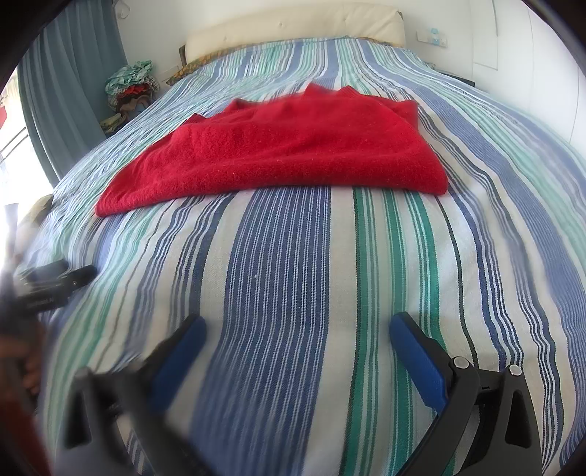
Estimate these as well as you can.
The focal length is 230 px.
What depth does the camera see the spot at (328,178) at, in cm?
14.9
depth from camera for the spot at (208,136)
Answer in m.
0.200
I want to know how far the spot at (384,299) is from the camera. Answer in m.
0.106
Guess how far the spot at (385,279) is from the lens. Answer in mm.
111
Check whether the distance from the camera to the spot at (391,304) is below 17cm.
Yes
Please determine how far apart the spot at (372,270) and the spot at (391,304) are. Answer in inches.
0.8
